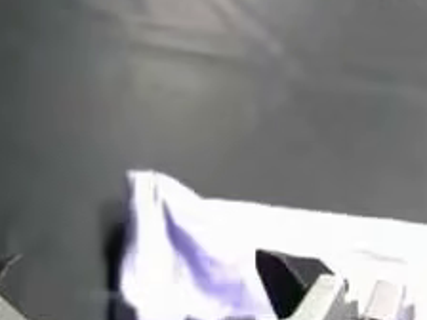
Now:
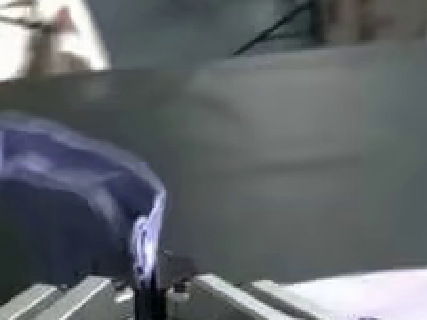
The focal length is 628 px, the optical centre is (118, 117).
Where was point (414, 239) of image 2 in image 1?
[284, 153]
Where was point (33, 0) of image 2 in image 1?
out of view
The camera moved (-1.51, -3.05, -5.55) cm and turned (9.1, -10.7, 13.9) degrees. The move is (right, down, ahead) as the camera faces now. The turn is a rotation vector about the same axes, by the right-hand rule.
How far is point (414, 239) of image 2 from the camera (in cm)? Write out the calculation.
In image 1: (284, 153)
Lens distortion: small
With the camera's turn undone = (284, 153) rotated by (-9.1, 10.7, -13.9) degrees = (438, 200)
Disparity in y = 200 - 239 = -39 px
Pixels from centre = 200 - 117 = 83 px
Depth = (focal length * move down - pixels from centre * move ahead) / disparity = (628 * (-3.05) - 83 * (-5.55)) / (-39) = (-1915.4 - (-460.65)) / (-39) = -1454.75 / (-39) = 37.3 cm
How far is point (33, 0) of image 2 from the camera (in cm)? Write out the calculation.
In image 1: out of view, so can't triangulate
Depth by eye: about 88.5 cm
